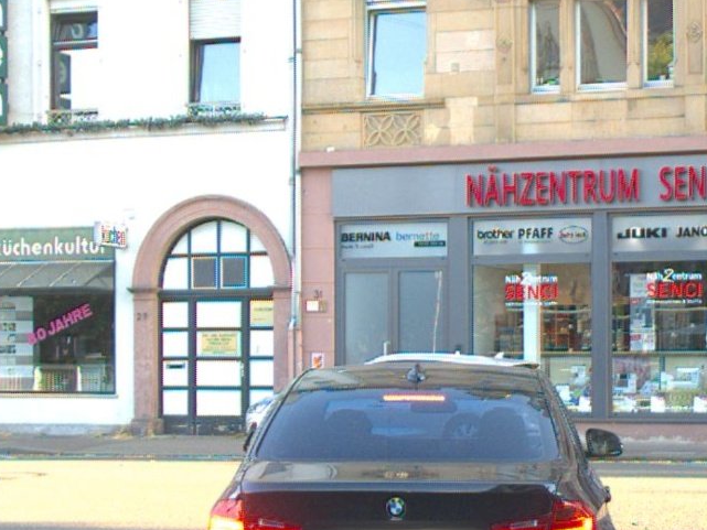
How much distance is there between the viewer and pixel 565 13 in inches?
1139

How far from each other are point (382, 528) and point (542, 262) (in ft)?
74.7

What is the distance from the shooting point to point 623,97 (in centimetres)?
2843

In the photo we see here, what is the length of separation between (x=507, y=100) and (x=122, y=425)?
347 inches

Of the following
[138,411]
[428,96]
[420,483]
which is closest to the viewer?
[420,483]

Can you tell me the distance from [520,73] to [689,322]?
528cm

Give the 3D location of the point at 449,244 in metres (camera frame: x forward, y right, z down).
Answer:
(29.62, 1.60, -0.33)

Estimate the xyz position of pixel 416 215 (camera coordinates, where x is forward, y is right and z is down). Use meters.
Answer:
(29.75, 1.05, -0.79)

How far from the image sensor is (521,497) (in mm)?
6699

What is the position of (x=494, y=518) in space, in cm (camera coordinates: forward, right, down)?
(675, 54, 92)

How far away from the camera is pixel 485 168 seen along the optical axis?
2923 cm

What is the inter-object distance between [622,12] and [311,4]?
7.00m

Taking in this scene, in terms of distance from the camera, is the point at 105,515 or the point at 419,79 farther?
the point at 419,79

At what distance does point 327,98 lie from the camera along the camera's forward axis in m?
30.6

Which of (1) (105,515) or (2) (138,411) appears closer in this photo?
(1) (105,515)

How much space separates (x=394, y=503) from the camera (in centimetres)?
673

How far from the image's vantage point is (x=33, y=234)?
3277cm

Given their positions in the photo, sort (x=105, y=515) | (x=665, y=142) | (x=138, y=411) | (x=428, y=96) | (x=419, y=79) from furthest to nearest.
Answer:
(x=419, y=79) → (x=138, y=411) → (x=428, y=96) → (x=665, y=142) → (x=105, y=515)

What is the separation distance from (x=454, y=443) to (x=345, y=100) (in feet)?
77.5

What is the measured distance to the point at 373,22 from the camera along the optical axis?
30714mm

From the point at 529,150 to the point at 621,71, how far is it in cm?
626

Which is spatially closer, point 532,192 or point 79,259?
point 532,192

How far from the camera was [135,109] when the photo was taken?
105ft
